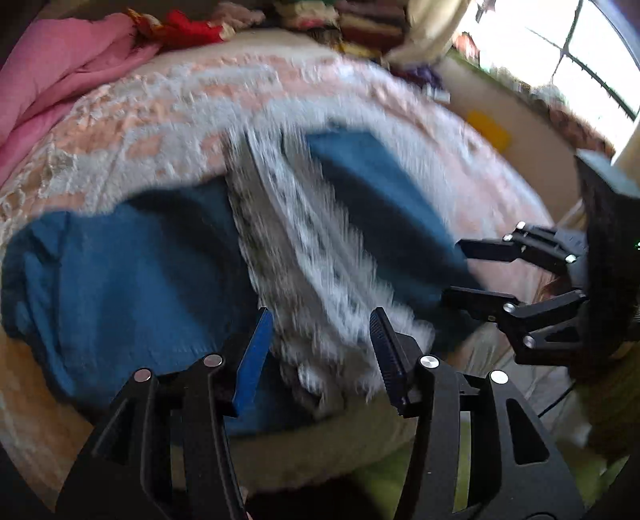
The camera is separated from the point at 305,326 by 12.3 cm.
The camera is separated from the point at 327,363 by 11.5 cm.
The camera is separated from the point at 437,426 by 4.5 cm.
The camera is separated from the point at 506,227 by 25.2 cm.
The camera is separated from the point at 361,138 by 21.4 cm.
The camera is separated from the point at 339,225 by 15.6 cm.
